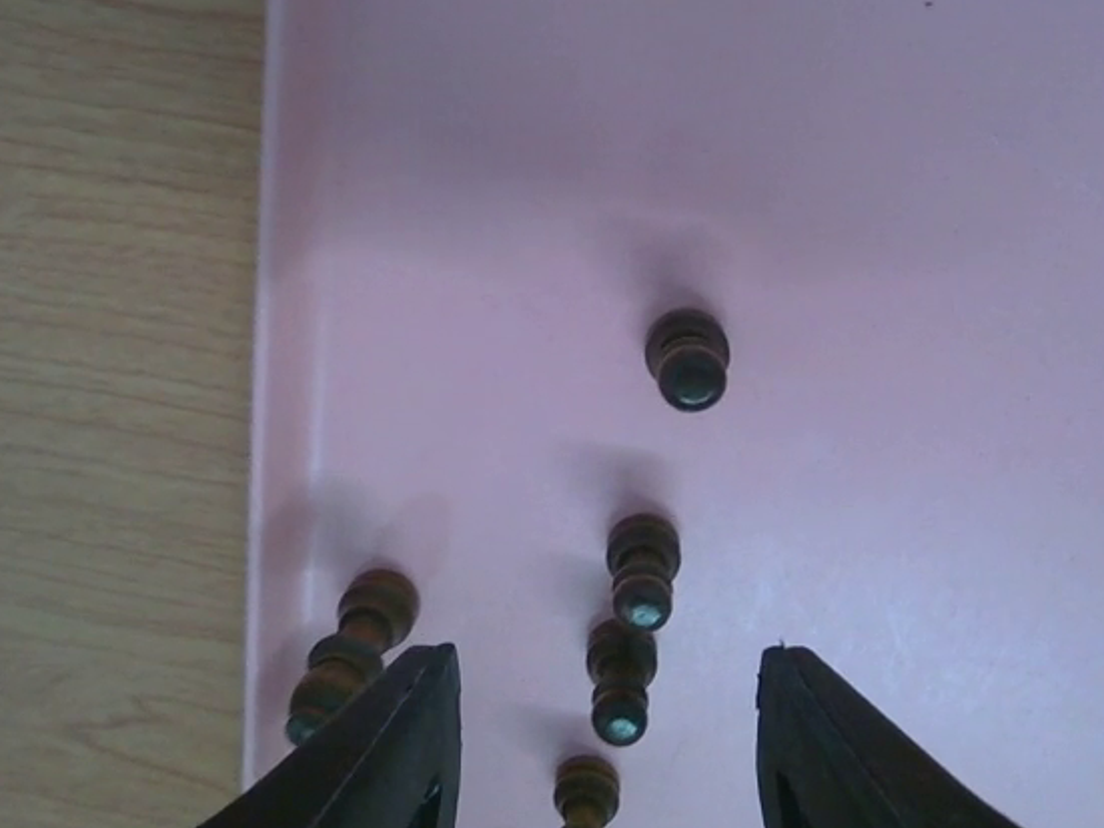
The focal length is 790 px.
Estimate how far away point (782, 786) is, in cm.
8.5
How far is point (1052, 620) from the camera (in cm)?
16.4
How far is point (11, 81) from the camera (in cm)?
14.6
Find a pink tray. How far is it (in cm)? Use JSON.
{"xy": [944, 163], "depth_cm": 13.9}
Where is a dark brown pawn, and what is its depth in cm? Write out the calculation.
Location: (620, 654)
Opposite edges: (594, 682), (650, 682)
Span in pixels = 650 - 594 = 56 px
Actual span ≈ 1.1 cm
Distance from the camera = focal length * actual span / span in pixels = 790 * 1.1 / 56 = 15.5 cm
